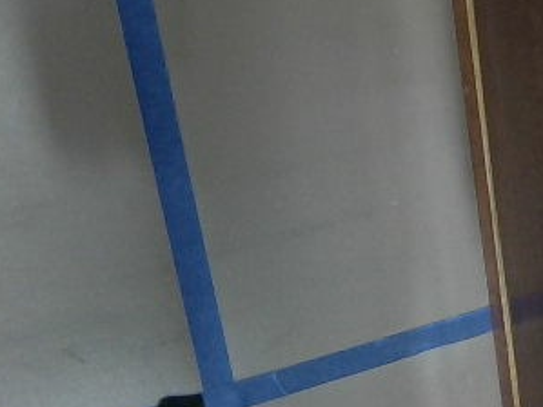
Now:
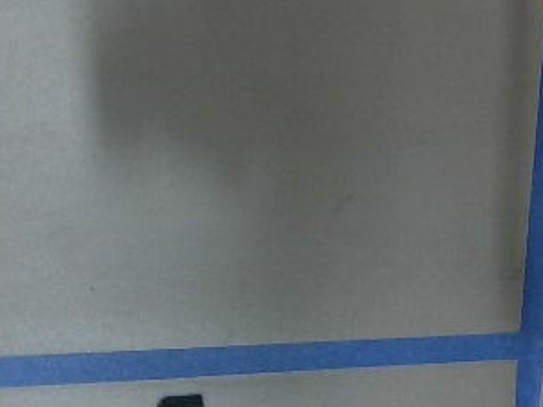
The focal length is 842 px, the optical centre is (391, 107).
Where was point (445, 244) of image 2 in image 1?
[86, 324]
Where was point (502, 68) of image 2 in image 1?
[94, 125]
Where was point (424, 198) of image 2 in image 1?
[44, 284]
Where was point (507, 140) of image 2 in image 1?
[126, 200]
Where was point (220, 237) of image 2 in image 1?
out of view
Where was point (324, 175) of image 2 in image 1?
out of view
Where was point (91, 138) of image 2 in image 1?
out of view
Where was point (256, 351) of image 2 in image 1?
out of view
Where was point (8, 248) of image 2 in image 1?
out of view
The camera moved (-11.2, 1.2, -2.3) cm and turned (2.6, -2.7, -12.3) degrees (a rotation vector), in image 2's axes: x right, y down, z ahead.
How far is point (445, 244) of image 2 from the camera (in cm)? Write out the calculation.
Match in image 1: (86, 324)
Lens distortion: small
With the camera's turn undone = (86, 324) rotated by (-2.6, 2.7, 12.3) degrees = (84, 295)
Shift in x = 84 - 445 = -361 px
Pixels from centre = 84 - 391 = -307 px
Depth = (focal length * move right - pixels from centre * move ahead) / shift = (842 * (-11.2) - (-307) * (-2.3)) / (-361) = (-9430.4 - 706.1) / (-361) = -10136.5 / (-361) = 28.1 cm
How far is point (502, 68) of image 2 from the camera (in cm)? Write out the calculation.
Match in image 1: (94, 125)
Lens distortion: small
With the camera's turn undone = (94, 125) rotated by (-2.6, 2.7, 12.3) degrees = (136, 104)
Shift in x = 136 - 502 = -366 px
Pixels from centre = 136 - 391 = -255 px
Depth = (focal length * move right - pixels from centre * move ahead) / shift = (842 * (-11.2) - (-255) * (-2.3)) / (-366) = (-9430.4 - 586.5) / (-366) = -10016.9 / (-366) = 27.4 cm
